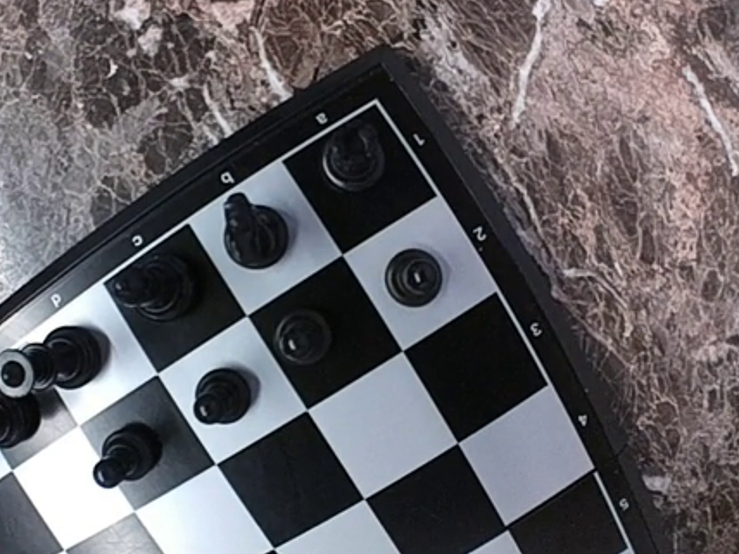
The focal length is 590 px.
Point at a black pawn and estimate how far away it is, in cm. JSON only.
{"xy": [130, 449], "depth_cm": 16.5}
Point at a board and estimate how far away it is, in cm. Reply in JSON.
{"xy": [437, 466], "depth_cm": 16.5}
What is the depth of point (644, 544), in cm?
16.1
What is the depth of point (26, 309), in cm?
17.2
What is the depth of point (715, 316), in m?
0.168
